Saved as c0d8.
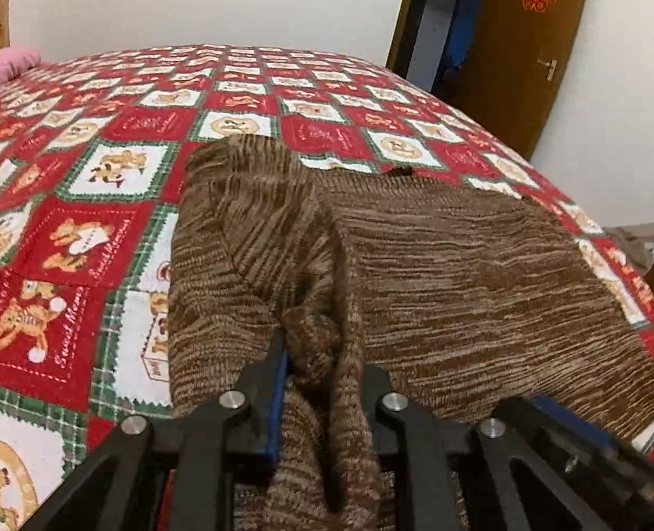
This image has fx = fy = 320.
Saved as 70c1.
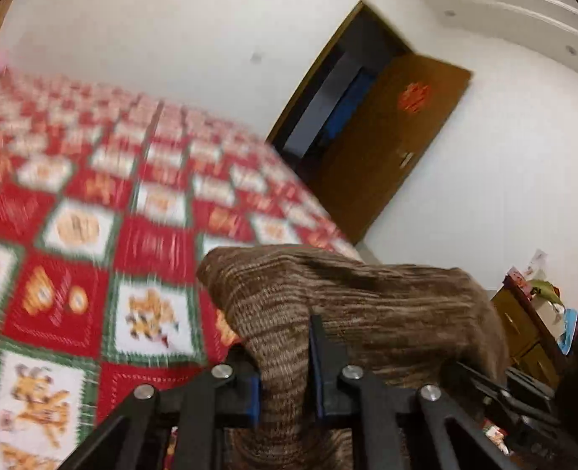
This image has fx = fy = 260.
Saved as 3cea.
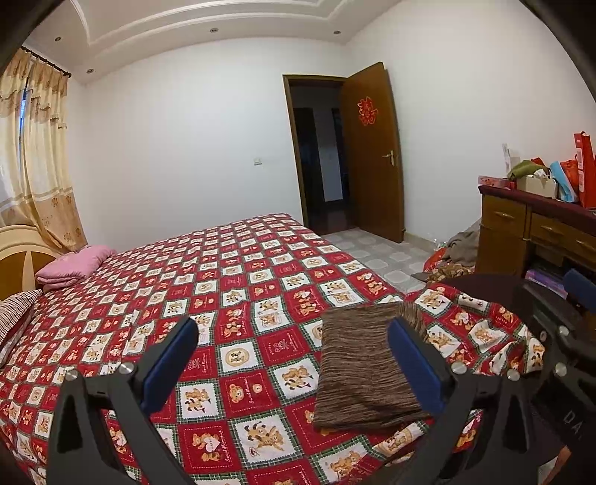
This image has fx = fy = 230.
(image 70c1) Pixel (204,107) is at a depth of 176 centimetres.
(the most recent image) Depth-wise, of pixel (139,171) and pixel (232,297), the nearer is pixel (232,297).
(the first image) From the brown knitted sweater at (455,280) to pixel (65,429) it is 21 centimetres.
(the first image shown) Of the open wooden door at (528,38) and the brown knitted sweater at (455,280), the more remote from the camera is the open wooden door.
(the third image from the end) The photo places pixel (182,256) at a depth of 14 centimetres.
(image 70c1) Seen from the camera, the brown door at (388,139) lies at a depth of 212 centimetres.
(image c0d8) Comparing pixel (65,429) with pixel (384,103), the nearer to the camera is pixel (65,429).
